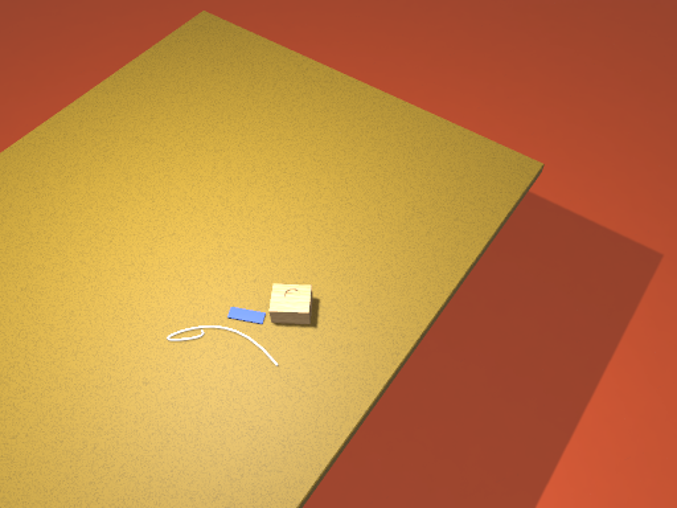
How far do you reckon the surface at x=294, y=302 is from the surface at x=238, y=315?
~11 cm
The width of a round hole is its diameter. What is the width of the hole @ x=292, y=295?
~3 cm
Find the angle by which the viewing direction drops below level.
~55 degrees
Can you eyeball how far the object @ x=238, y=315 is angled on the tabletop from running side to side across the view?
~12 degrees
